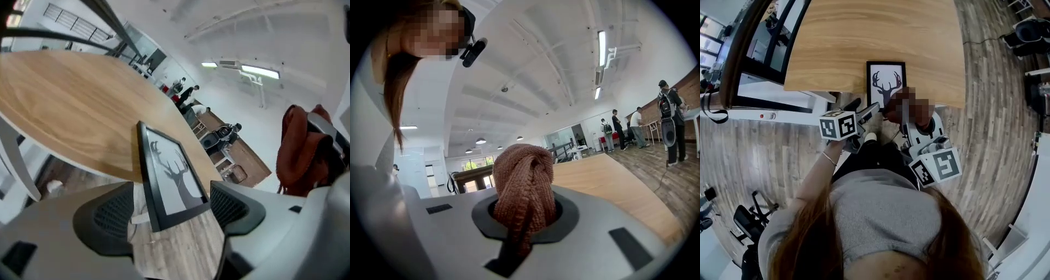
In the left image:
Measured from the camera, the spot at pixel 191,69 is 5.31 m away.
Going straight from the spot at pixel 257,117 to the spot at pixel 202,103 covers 3.13 m.
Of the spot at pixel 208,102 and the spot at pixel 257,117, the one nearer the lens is the spot at pixel 257,117.
